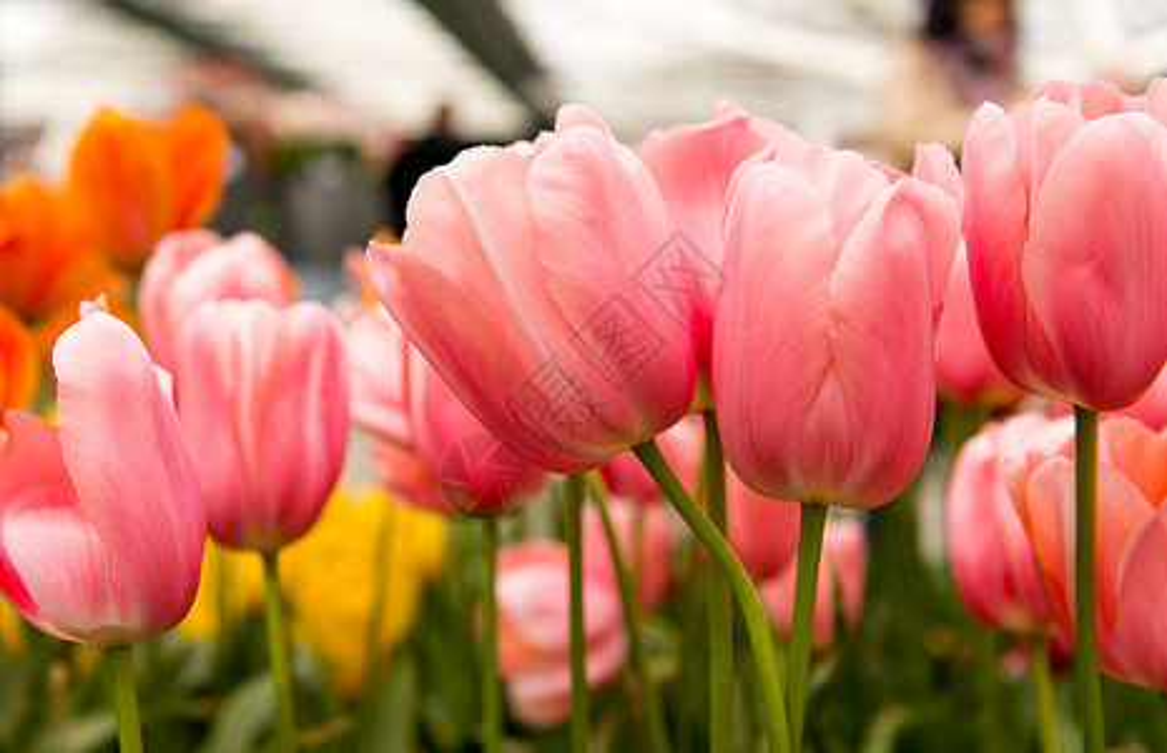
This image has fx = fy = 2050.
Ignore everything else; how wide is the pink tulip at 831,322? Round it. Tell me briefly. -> 4 centimeters wide.
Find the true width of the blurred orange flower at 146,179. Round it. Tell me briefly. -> Looks like 6 centimeters.
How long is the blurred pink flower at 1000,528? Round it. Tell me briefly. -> About 6 centimeters.
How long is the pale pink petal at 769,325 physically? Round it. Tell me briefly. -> Best guess, 7 centimeters.
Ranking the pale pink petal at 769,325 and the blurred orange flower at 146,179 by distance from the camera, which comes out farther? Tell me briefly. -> Looks like the blurred orange flower.
